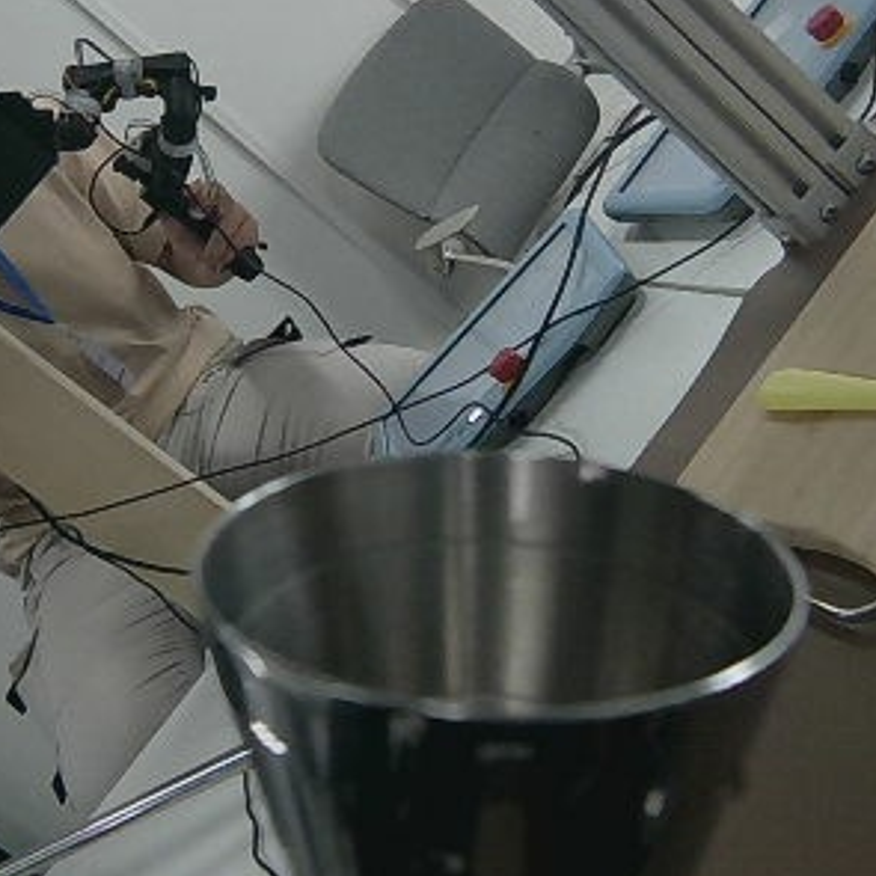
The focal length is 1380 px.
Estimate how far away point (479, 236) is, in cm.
243.5
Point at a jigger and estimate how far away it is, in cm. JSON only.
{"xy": [438, 791], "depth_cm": 21.2}
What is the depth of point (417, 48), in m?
2.562
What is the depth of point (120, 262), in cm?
174.5
